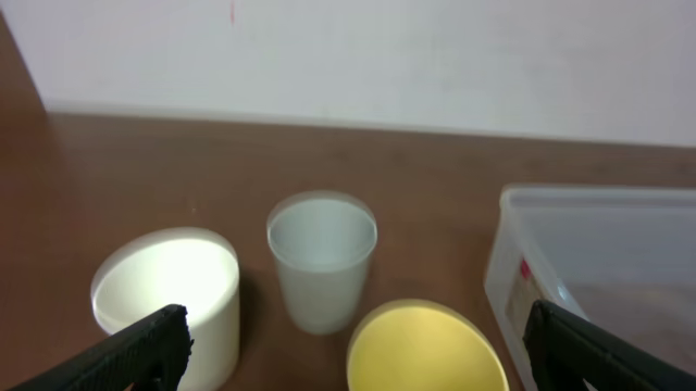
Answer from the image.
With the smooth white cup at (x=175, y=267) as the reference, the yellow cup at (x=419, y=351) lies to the right in the picture.
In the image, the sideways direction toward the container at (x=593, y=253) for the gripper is right.
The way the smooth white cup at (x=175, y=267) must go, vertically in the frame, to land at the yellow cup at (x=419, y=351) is down.
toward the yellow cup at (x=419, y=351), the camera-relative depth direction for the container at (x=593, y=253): closer
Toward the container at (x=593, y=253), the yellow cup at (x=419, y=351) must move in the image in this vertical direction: up.
